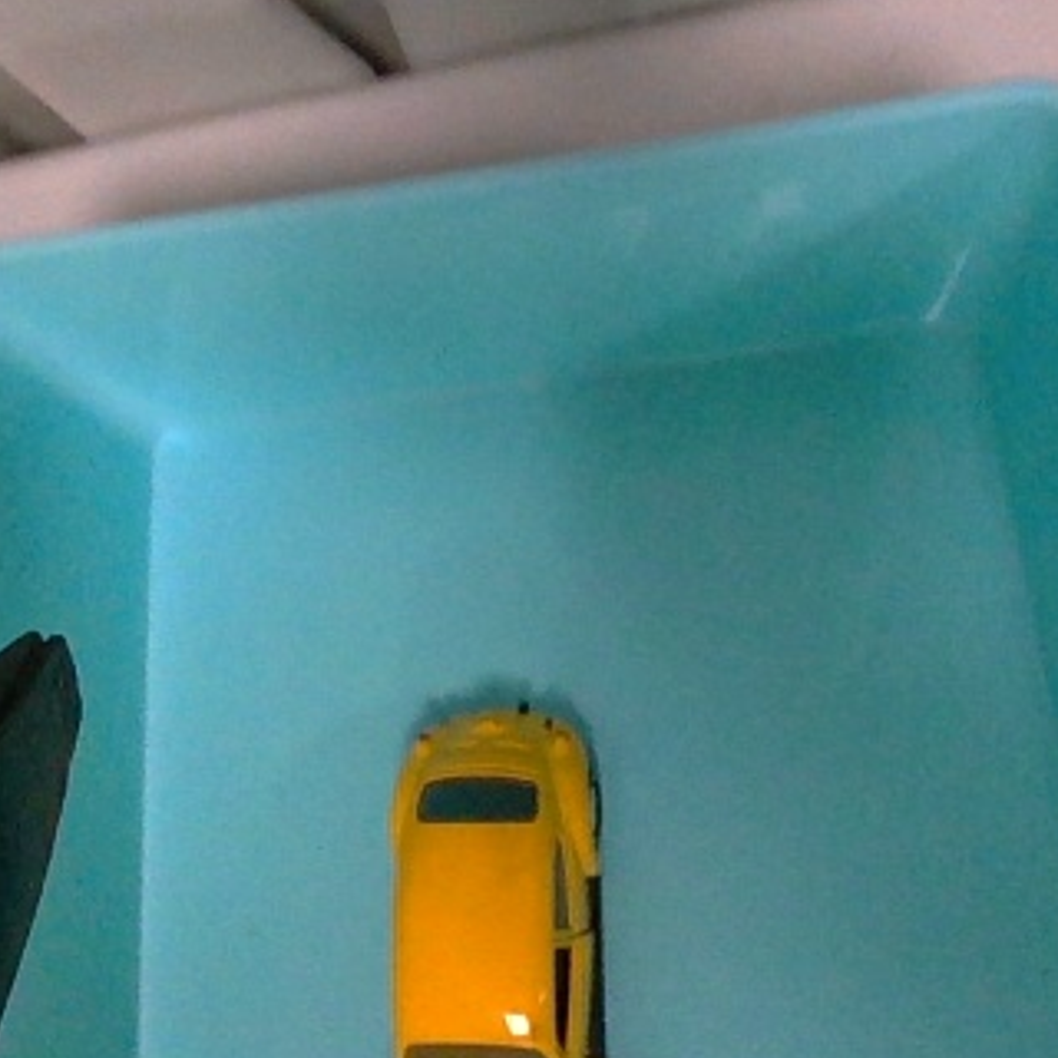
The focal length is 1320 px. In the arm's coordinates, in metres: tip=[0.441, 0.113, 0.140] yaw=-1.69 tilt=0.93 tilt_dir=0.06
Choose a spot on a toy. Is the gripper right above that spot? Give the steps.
Toy: at (497, 920)
Where the gripper would land: (708, 819)
Offset right in the image ≈ -0.043 m
Offset up in the image ≈ -0.022 m
Image right, in the arm's axes = (cos(yaw), sin(yaw)) = (cos(-1.69), sin(-1.69)) = (-0.119, -0.993)
Image up, in the arm's axes = (-sin(yaw), cos(yaw)) = (0.993, -0.119)
Move = offset right * image right + offset up * image up = -0.043 * (-0.119, -0.993) + (-0.022) * (0.993, -0.119) = (-0.017, 0.045) m
Goal = tip + move = (0.441, 0.113) + (-0.017, 0.045) = (0.424, 0.158) m
Distance to move = sqrt((-0.017)^2 + 0.045^2) = 0.048 m
Lined up (within 0.02 m)? 0.048 >= 0.02, so no
